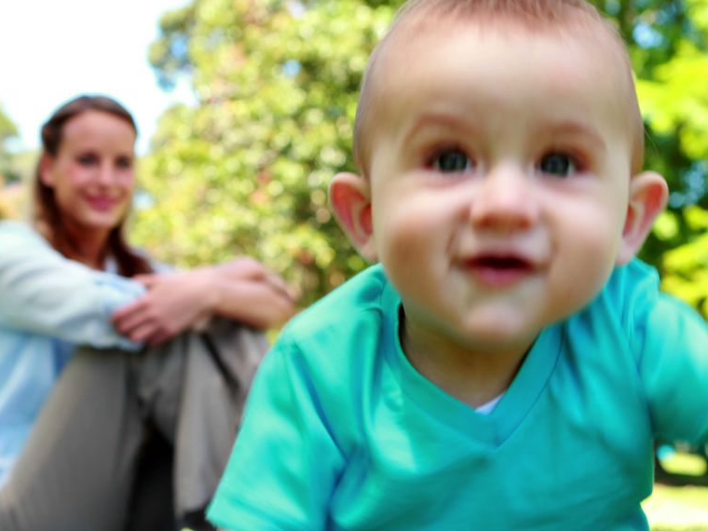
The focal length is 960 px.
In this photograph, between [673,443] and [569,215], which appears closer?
[569,215]

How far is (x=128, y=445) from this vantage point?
270cm

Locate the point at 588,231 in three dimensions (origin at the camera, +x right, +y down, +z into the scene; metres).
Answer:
(0.28, -0.04, 1.15)

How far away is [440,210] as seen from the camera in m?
1.13

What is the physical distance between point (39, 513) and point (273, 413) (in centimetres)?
139

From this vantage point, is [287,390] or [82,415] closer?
[287,390]

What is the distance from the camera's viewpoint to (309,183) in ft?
40.4

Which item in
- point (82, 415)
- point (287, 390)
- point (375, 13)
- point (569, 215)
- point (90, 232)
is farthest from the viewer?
point (375, 13)

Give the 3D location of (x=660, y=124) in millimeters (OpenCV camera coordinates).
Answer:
(2356, -1086, 7397)

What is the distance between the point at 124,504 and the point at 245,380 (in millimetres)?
488

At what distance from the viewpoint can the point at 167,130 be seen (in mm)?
16043

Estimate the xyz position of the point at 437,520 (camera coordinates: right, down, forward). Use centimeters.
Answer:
(11, 35, 132)

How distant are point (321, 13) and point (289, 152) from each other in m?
1.81

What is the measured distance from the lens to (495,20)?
1154mm

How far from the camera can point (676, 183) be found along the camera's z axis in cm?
1138

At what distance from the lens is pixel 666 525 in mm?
4611

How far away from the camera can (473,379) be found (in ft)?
4.44

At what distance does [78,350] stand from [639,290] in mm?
1747

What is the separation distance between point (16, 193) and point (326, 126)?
2009cm

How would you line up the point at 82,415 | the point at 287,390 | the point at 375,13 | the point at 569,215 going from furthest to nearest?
the point at 375,13, the point at 82,415, the point at 287,390, the point at 569,215

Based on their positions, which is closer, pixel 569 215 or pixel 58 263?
pixel 569 215

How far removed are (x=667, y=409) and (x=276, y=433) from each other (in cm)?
53

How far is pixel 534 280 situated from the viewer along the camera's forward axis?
1.14 meters
